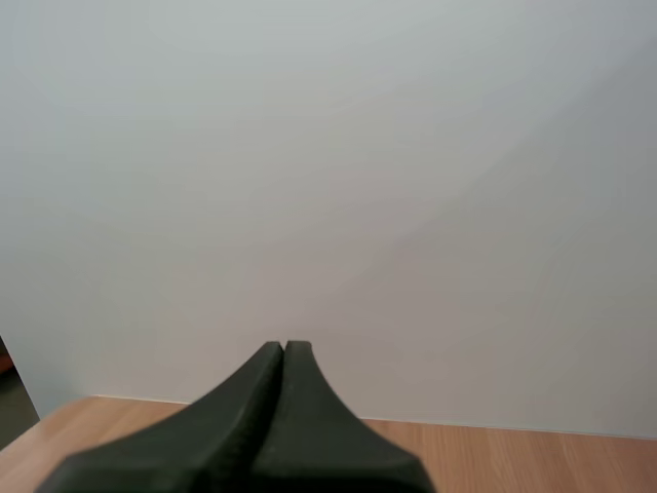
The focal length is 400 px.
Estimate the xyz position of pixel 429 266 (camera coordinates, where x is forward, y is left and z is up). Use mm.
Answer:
(465, -115, -19)

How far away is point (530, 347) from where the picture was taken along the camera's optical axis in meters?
0.47

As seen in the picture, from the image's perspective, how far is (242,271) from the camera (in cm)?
52.6

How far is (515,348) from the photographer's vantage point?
18.58 inches

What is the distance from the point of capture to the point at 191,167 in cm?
49.0

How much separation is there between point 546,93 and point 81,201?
0.58 m

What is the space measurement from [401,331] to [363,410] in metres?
0.14

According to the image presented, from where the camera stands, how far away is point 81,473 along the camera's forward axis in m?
0.04

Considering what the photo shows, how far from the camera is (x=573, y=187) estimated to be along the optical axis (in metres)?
0.40

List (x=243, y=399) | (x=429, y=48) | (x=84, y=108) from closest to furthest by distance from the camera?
1. (x=243, y=399)
2. (x=429, y=48)
3. (x=84, y=108)

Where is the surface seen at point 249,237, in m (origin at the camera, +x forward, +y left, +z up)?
(0.506, 0.103, 0.016)

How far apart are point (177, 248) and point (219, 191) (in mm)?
107

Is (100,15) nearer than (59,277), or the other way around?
(100,15)

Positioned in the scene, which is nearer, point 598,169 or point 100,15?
point 598,169

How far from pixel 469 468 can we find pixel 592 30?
0.47 metres

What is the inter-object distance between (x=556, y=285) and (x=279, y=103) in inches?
14.43

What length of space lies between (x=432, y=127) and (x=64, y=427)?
2.244 ft

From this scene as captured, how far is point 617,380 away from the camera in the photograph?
1.491 feet

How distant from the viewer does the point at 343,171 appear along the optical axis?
1.476ft

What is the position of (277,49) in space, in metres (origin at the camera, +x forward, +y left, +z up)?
(0.419, 0.057, 0.213)

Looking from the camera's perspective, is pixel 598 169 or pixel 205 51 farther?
pixel 205 51

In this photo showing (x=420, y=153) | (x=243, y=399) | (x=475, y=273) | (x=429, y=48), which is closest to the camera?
(x=243, y=399)

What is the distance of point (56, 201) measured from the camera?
0.56 metres
